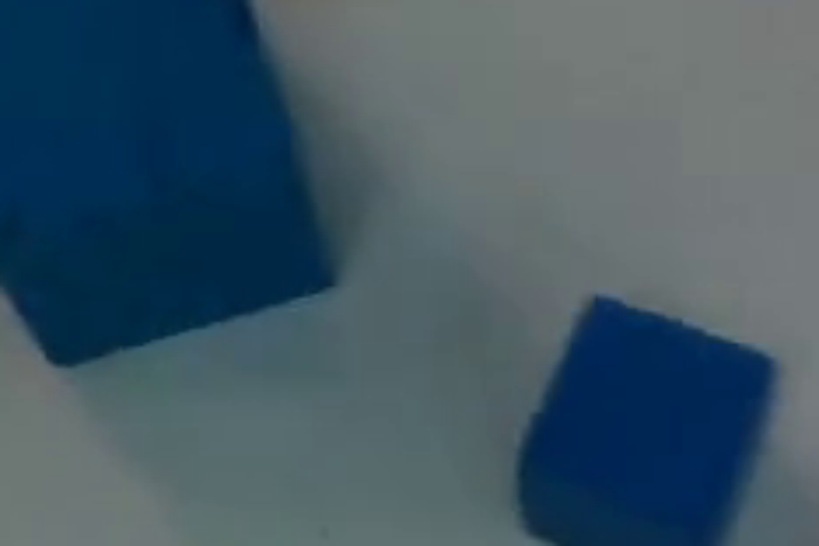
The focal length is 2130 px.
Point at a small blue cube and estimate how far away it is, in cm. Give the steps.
Location: (652, 442)
Opposite edges: (539, 403), (748, 484)
Size in pixels = √((748 - 539)² + (484 - 403)²) = 224 px
Physical size ≈ 3.2 cm
Depth = focal length × physical size / size in pixels = 2130 × 3.2 / 224 = 30.4 cm
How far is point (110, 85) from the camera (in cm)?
31.7
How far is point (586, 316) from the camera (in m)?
0.314
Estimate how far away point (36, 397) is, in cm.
35.6
